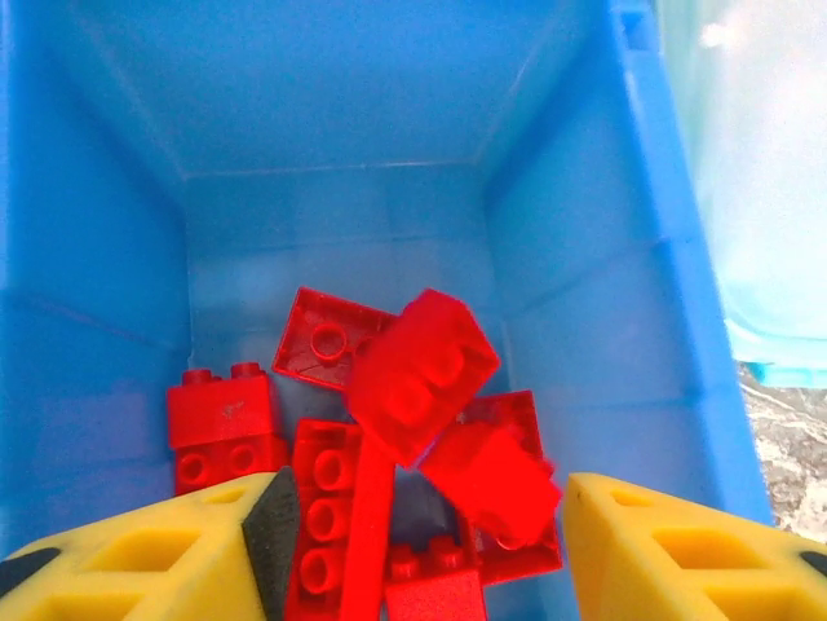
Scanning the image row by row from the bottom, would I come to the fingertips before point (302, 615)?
no
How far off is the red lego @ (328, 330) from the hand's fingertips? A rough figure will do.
98 mm
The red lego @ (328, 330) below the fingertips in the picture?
no
